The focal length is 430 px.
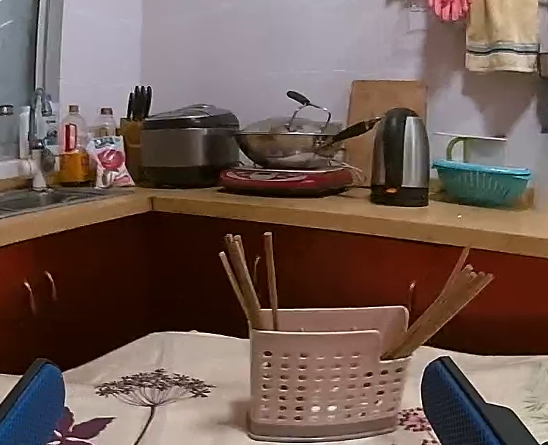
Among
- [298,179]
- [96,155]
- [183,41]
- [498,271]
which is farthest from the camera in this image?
[183,41]

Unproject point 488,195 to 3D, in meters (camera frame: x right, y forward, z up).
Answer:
(0.554, 1.026, 0.074)

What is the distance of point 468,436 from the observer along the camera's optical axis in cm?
8.6

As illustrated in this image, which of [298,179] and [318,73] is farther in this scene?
[318,73]

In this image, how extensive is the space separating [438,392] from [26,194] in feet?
4.209

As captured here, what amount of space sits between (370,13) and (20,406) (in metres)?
1.504

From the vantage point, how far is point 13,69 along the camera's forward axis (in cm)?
137.3

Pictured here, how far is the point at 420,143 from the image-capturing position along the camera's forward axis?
3.206ft

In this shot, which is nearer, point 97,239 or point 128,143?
point 97,239

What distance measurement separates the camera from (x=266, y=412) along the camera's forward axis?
45.6cm

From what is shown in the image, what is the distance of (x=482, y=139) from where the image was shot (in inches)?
41.98

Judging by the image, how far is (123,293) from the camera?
1.047m

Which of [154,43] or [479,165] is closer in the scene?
[479,165]

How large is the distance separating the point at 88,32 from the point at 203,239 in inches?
41.50

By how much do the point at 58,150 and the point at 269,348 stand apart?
115.5cm

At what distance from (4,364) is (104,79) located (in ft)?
4.094

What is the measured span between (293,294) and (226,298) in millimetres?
189

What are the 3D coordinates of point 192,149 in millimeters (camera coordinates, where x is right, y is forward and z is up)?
(-230, 1215, 209)

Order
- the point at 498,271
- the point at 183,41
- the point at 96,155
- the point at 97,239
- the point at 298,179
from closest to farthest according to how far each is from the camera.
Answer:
the point at 498,271
the point at 97,239
the point at 298,179
the point at 96,155
the point at 183,41

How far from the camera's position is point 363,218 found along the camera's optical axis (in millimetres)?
866

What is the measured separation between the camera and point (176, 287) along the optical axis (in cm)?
113.7

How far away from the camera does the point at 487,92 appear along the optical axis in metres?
1.206

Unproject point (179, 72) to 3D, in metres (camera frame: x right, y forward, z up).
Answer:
(-0.381, 1.697, 0.625)
